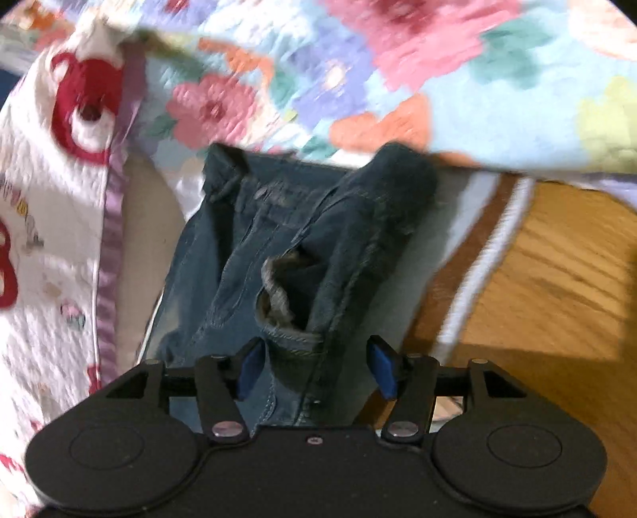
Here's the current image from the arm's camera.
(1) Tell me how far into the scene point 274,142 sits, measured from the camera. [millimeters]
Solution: It's roughly 337 millimeters from the lens.
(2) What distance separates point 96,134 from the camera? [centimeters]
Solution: Depth: 35.6 centimeters.
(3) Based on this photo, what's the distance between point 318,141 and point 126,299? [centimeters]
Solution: About 53.3 centimeters.
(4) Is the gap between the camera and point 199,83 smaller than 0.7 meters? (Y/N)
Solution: Y.
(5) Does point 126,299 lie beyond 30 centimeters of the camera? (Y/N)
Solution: Y.
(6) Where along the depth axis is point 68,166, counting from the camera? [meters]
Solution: I'd estimate 0.372 meters.
